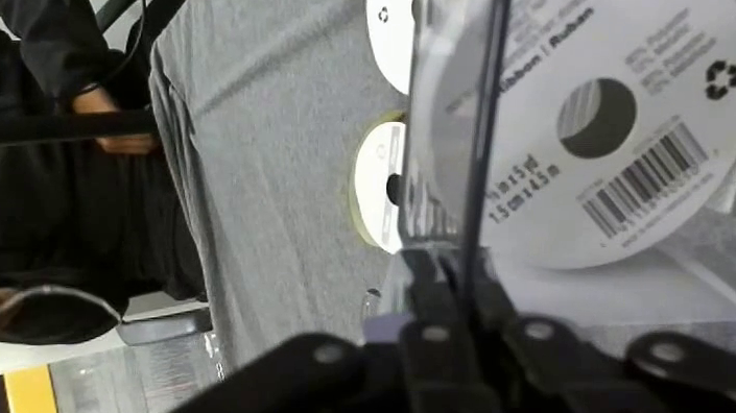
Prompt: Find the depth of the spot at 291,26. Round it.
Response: Looks like 58 cm.

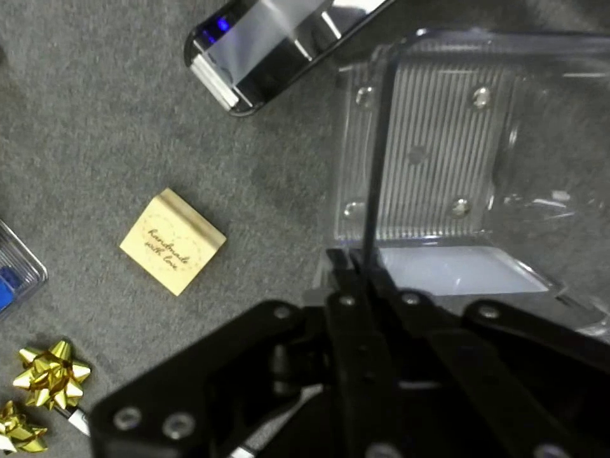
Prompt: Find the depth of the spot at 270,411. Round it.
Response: Looks like 12 cm.

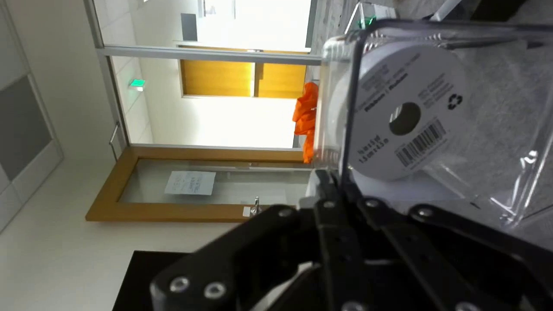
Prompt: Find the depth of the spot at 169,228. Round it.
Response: Looks like 227 cm.

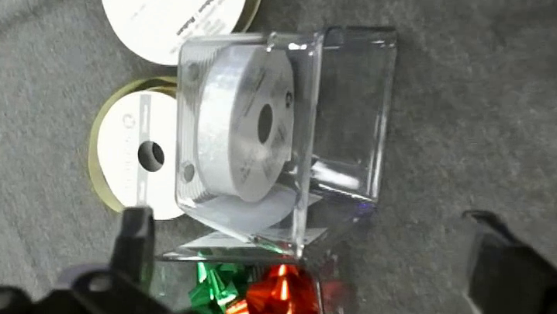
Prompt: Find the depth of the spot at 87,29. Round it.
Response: Looks like 38 cm.

